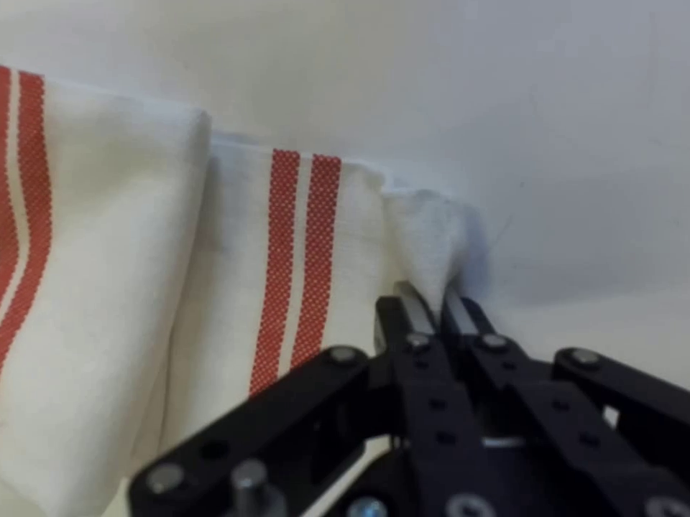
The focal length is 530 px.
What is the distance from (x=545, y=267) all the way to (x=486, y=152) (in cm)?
4.0

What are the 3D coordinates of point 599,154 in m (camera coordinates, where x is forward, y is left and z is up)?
(0.158, -0.074, 0.030)

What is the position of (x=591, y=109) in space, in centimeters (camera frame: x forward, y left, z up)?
(15.7, -7.2, 4.4)

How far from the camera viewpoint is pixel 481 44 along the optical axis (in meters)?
0.164

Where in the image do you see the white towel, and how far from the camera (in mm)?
[101, 237], 185 mm

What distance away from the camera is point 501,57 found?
0.163 metres

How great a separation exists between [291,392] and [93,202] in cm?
12.2

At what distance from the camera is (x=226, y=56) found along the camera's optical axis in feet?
0.630

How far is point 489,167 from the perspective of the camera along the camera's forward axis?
16.7cm

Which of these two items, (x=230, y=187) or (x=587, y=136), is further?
(x=230, y=187)

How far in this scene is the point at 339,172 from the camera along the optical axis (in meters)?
0.181

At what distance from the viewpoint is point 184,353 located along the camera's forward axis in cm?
21.3

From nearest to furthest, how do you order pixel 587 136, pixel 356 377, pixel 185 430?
pixel 356 377
pixel 587 136
pixel 185 430

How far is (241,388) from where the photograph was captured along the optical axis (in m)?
0.206

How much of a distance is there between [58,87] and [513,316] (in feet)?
0.570

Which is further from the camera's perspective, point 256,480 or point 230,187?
point 230,187

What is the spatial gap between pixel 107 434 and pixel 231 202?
0.095 metres

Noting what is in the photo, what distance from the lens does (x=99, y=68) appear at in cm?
21.0
